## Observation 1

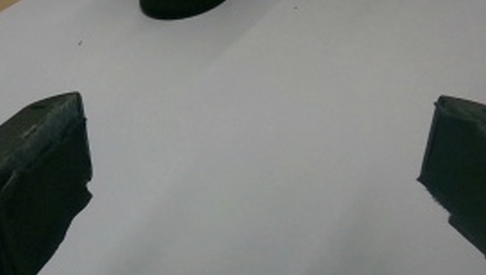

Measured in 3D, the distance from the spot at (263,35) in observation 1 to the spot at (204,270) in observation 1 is 17cm.
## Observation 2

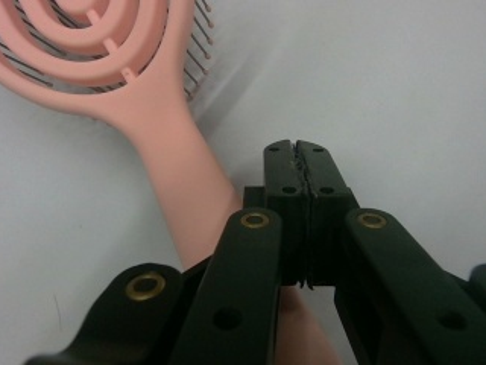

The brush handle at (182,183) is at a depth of 10cm.
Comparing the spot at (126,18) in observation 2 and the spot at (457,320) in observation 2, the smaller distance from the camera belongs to the spot at (457,320) in observation 2.
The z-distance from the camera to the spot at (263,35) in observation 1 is 27cm.
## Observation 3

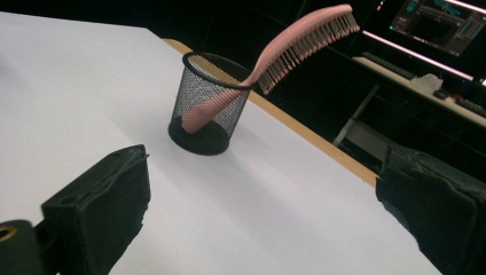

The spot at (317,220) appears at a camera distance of 29cm.
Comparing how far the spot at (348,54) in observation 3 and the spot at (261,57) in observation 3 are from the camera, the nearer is the spot at (261,57) in observation 3.
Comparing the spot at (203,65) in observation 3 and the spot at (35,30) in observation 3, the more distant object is the spot at (35,30) in observation 3.
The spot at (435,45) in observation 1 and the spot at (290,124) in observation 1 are 11cm apart.
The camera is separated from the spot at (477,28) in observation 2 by 12cm.
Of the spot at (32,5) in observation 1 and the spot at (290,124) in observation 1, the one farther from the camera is the spot at (32,5) in observation 1.
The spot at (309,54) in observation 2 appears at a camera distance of 13cm.
